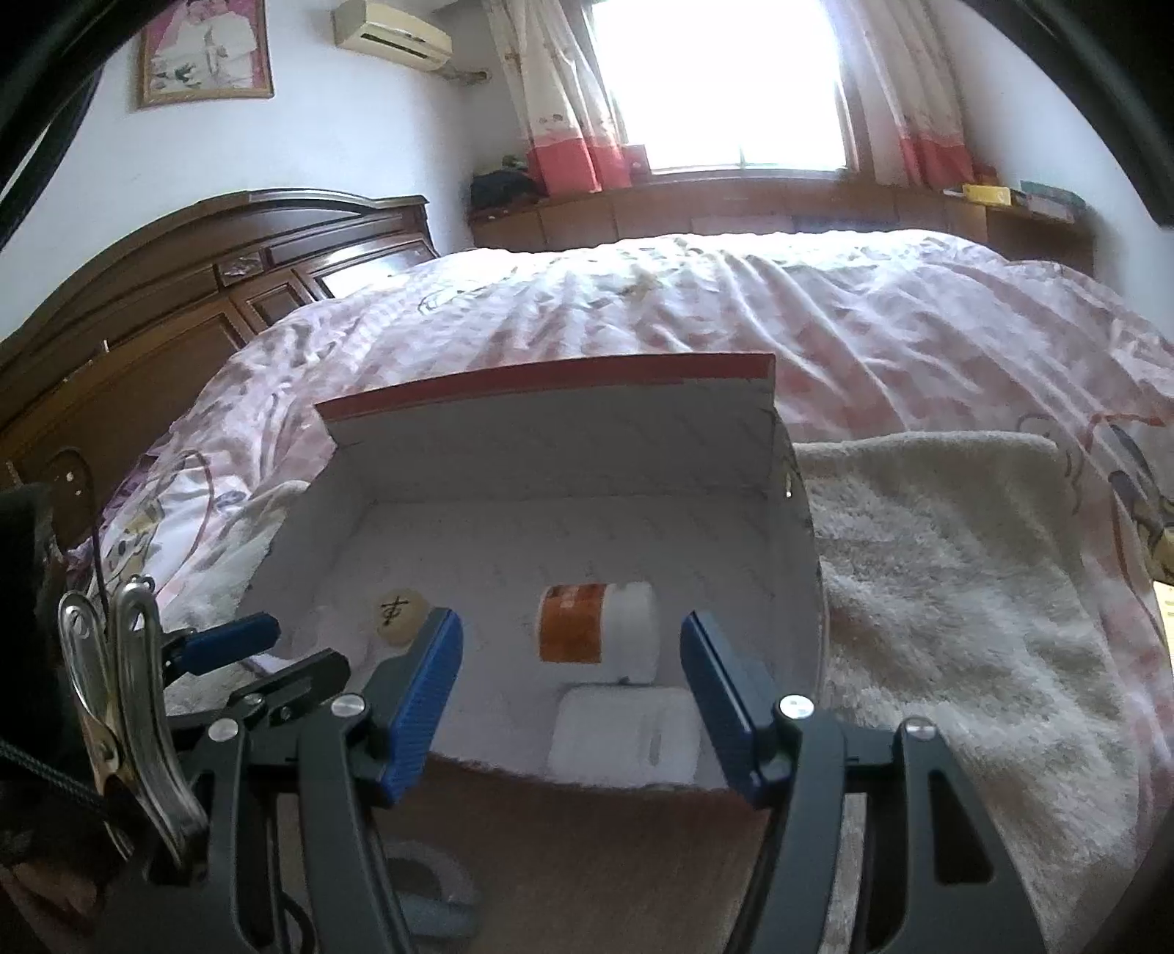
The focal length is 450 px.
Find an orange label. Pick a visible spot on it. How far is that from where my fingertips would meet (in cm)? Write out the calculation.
Where the fingertips would meet: pixel (571, 626), depth ≈ 12.9 cm
Orange label: pixel (569, 621), depth ≈ 16.0 cm
Forward = object depth − fingertip depth = 16.0 − 12.9 = 3.1 cm
Right of the fingertips ≈ -0.1 cm
Down from the fingertips ≈ 0.6 cm
Total distance = √(forward² + right² + down²) = √(3.1² + (-0.1)² + 0.6²) = 3.2 cm
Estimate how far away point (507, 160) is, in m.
2.075
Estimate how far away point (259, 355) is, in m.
0.579
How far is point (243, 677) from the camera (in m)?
0.222
